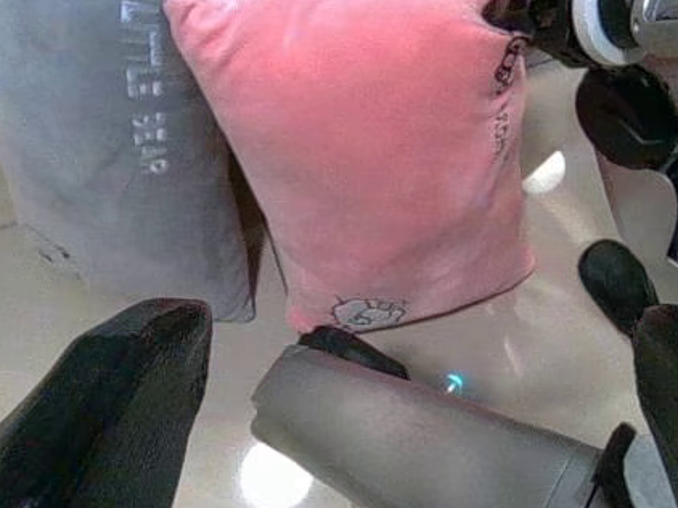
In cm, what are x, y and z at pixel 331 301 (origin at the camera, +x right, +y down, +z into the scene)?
(-0.6, 4.5, 62.5)

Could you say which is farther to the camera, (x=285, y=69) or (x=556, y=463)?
(x=285, y=69)

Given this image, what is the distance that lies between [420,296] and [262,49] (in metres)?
0.29

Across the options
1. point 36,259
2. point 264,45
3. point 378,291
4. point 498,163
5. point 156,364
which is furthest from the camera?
point 36,259

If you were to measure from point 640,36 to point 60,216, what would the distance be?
0.47 m

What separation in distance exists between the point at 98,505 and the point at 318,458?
249mm

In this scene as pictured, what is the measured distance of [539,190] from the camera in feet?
2.41

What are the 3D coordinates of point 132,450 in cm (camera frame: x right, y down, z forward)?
(-2.3, 2.2, 7.3)

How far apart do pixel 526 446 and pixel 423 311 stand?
0.42 meters

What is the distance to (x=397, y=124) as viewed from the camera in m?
0.46

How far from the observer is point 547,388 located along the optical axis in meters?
0.69

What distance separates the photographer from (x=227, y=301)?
0.68 m

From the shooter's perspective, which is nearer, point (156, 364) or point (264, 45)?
point (156, 364)

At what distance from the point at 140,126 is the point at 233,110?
8.1cm

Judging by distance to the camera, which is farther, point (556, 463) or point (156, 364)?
point (556, 463)

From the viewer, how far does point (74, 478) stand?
0.202ft

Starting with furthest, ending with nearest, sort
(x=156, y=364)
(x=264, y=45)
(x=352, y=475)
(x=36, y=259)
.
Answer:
(x=36, y=259)
(x=264, y=45)
(x=352, y=475)
(x=156, y=364)

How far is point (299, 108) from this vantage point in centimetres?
45.4

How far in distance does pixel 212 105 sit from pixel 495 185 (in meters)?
0.23

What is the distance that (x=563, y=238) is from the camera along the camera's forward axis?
28.30 inches

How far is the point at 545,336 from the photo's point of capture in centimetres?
70.5

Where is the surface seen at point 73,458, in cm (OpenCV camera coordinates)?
(-2.5, 1.9, 6.2)

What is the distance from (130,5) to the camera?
43.1cm
